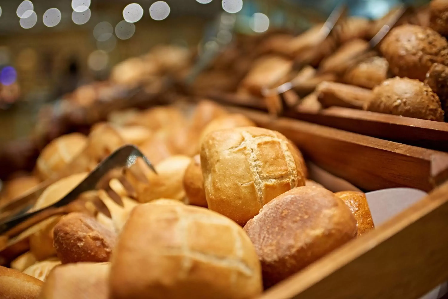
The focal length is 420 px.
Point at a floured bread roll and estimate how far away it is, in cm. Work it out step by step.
Pixel: (248, 170)
Opposite edges: (204, 184), (300, 154)
Size in the image = sqrt((300 - 204)^2 + (184 - 154)^2) = 101 px
Real size ≈ 9.3 cm
Depth = focal length * real size / size in the image = 420 * 9.3 / 101 = 38.7 cm
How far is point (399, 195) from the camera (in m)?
0.336
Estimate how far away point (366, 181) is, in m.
0.403
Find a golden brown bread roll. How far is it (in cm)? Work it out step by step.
Pixel: (299, 231)
Opposite edges: (258, 255), (343, 204)
Size in the image = sqrt((343 - 258)^2 + (255 - 204)^2) = 99 px
Real size ≈ 7.3 cm
Depth = focal length * real size / size in the image = 420 * 7.3 / 99 = 31.0 cm
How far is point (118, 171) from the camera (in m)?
0.475
